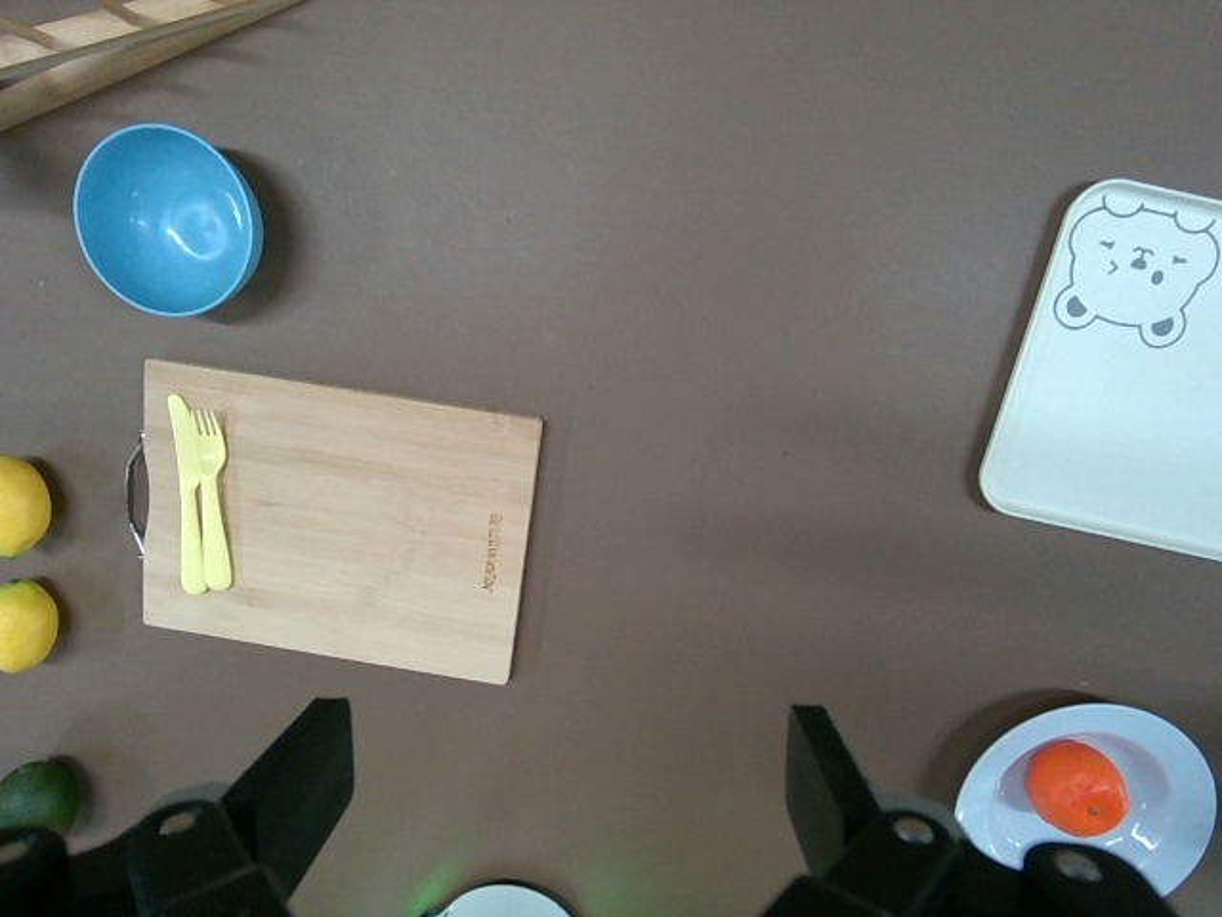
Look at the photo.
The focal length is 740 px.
### Is the wooden cutting board more than 490 mm in width?
No

### At what distance from the camera does the plate at column 1165, row 831 appear (mm)? Reply in plain English.
The range from the camera to the plate at column 1165, row 831 is 644 mm.

### Looking at this photo, what's the depth of the wooden cutting board (mm)? Reply in plain English.
The wooden cutting board appears at a camera distance of 621 mm.

### distance camera the orange at column 1075, row 784
Report lengths in mm. Reply in plain English.
From the lens, the orange at column 1075, row 784 is about 602 mm away.

### how far is it the plate at column 1165, row 831 to the wooden cutting board at column 379, row 507
Report lengths in mm. Reply in plain English.
A string stretched from the plate at column 1165, row 831 to the wooden cutting board at column 379, row 507 would measure 739 mm.

